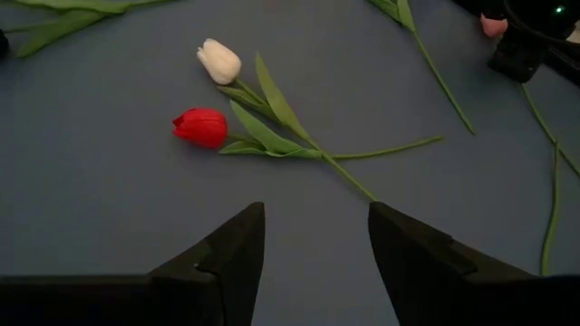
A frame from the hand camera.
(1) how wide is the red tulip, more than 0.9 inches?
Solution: yes
